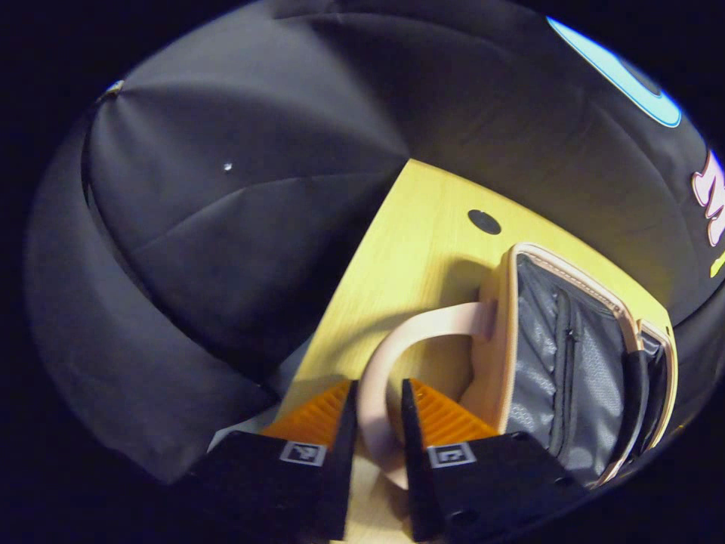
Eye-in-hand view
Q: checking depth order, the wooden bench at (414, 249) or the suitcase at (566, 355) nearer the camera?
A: The suitcase
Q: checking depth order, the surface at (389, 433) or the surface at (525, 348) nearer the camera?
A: The surface at (389, 433)
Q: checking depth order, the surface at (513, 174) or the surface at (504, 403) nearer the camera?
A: The surface at (504, 403)
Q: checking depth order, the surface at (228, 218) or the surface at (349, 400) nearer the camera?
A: The surface at (349, 400)
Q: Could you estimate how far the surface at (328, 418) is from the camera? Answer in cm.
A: About 9.0 centimetres
